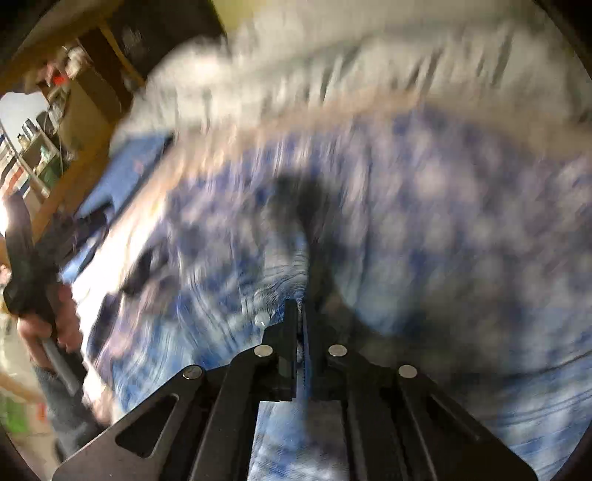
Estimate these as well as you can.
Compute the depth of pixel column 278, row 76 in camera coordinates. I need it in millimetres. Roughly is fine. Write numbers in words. Three hundred seventy-two millimetres
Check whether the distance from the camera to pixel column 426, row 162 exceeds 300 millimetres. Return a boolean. False
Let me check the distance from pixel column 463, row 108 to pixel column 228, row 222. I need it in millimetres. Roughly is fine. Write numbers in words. Three hundred eighty-seven millimetres
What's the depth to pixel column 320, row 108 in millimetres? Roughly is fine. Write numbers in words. Three hundred seventy millimetres
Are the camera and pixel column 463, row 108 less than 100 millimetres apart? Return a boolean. False
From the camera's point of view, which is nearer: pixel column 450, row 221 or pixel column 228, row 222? Pixel column 450, row 221
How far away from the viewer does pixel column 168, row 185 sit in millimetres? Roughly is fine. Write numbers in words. Four hundred fifty-eight millimetres
